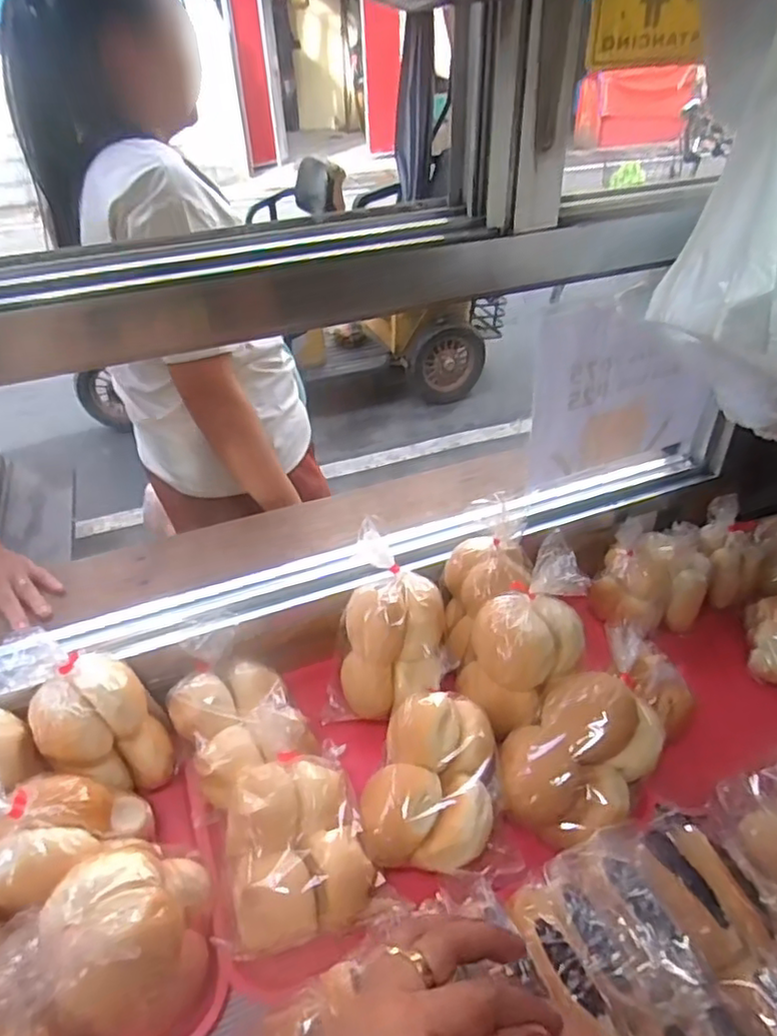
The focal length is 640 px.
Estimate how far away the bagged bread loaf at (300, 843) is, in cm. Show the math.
Endpoints: (292, 755), (292, 949)
Actual span ≈ 16.5 cm
Span in the image = 949 - 755 = 194 px
Distance from the camera = focal length × actual span / span in the image = 640 × 16.5 / 194 = 54.4 cm
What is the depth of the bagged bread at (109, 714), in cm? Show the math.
Endpoints: (27, 722), (165, 723)
Actual span ≈ 13.1 cm
Span in the image = √((165 - 27)² + (723 - 722)²) = 138 px
Distance from the camera = focal length × actual span / span in the image = 640 × 13.1 / 138 = 60.8 cm
